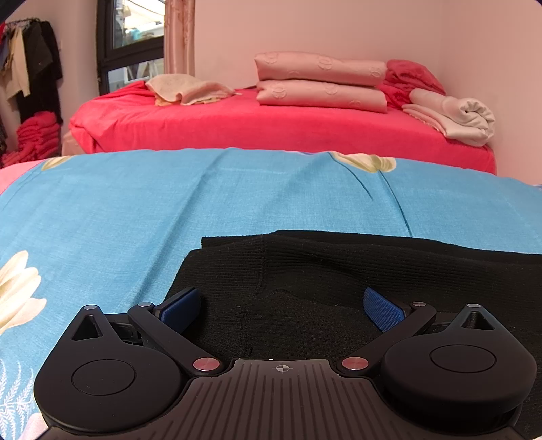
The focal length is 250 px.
Along the optical axis, what's the offset from the black knit pants seen at x=338, y=270 to the beige towel seen at x=189, y=90?
~77.0 centimetres

checking depth order, the rolled white blanket seen at x=457, y=115 or the blue flowered sheet seen at x=135, y=209 nearer the camera?
the blue flowered sheet

For this image, determine the depth of the spot at pixel x=399, y=67.
~102.1 centimetres

Where along the depth axis is the red bed seen at x=236, y=125, counting from the camera?
~76.8 centimetres

Q: distance between the spot at pixel x=315, y=101 and the red bed seen at x=236, y=125?
~30.1 centimetres

